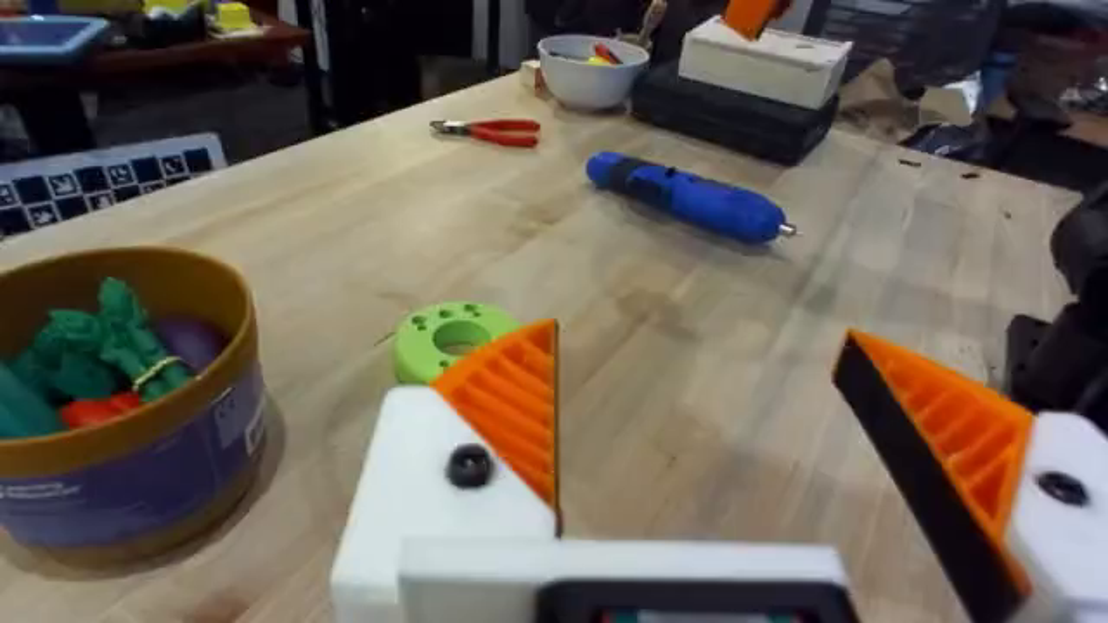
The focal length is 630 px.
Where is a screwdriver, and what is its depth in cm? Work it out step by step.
Position in the image: (724, 208)
Opposite edges: (587, 163), (797, 233)
Apparent span = sqrt((797 - 587)^2 + (233 - 163)^2) = 221 px
Actual span: about 21.7 cm
Distance = focal length * actual span / apparent span = 630 * 21.7 / 221 = 61.9 cm
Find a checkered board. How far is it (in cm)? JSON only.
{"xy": [63, 187], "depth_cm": 129.5}
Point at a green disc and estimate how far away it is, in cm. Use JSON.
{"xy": [444, 329], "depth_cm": 42.6}
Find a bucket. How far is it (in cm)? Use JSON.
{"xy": [116, 487], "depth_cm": 25.2}
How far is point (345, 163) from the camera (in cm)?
66.4
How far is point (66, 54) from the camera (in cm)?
111.1
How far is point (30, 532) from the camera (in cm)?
25.9
